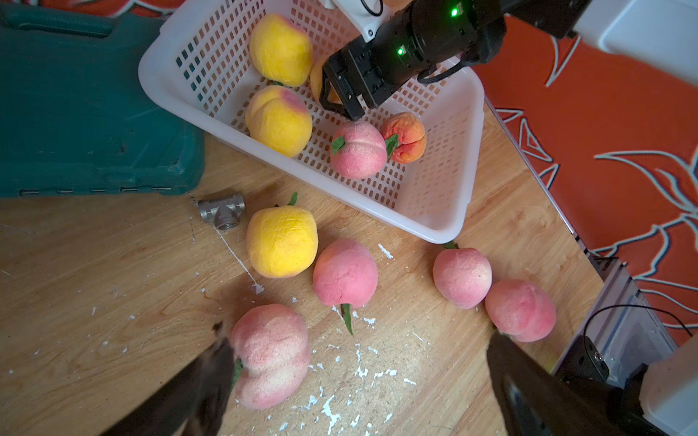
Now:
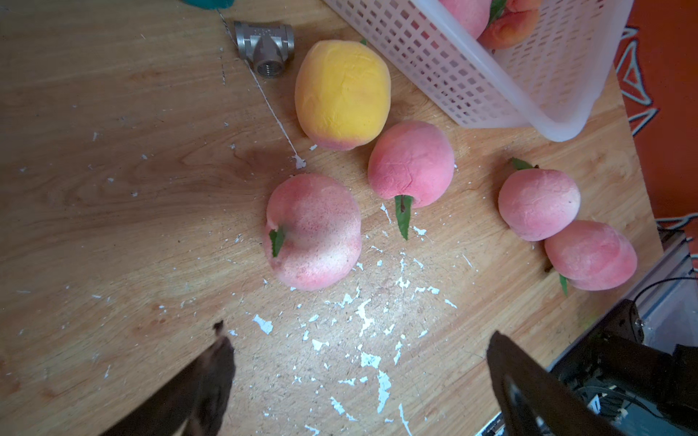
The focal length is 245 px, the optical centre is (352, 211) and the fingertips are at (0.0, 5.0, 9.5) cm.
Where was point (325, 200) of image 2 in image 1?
[269, 333]
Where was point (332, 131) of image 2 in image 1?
[273, 273]
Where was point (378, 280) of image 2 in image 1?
[339, 375]
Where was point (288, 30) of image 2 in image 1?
[239, 196]
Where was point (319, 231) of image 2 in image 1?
[266, 360]
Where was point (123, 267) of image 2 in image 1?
[113, 418]
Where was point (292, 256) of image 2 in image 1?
[247, 385]
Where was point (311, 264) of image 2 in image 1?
[262, 389]
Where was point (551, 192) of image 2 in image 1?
[463, 270]
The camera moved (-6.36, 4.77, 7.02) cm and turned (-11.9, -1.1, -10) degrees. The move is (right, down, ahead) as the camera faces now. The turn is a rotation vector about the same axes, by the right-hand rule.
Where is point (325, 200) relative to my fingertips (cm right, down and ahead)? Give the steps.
In image 1: (269, 333)
Lens distortion: small, but non-square pixels can throw off triangulation
Depth by eye ~ 16.4 cm
Right of the camera = (x - centre x) * depth / focal length = (325 - 352) * 16.4 / 245 = -1.8 cm
Down from the camera = (y - centre y) * depth / focal length = (200 - 211) * 16.4 / 245 = -0.7 cm
From the fingertips = (right, down, depth) - fingertips = (-1.8, -0.7, 16.4) - (0.0, 5.0, 9.5) = (-1.8, -5.7, 6.9) cm
Between the fingers? no
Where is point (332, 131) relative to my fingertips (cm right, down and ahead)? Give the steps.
In image 1: (273, 273)
Lens distortion: small, but non-square pixels can throw off triangulation
Depth by eye ~ 18.1 cm
Right of the camera ~ -1.5 cm
Down from the camera ~ -5.5 cm
From the fingertips = (right, down, depth) - fingertips = (-1.5, -5.5, 18.1) - (0.0, 5.0, 9.5) = (-1.5, -10.5, 8.6) cm
Between the fingers? no
